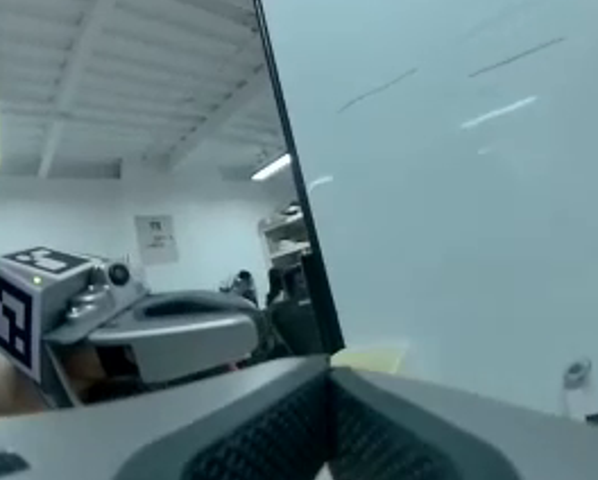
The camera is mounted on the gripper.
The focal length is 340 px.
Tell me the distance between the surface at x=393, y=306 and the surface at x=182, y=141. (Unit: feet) About 12.7 feet, straight-line.
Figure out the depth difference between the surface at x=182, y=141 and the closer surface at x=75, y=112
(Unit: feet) Something like 3.9 feet.
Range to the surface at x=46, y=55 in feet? Estimated at 6.3 feet.
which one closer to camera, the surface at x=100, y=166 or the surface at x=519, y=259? Should be the surface at x=519, y=259.
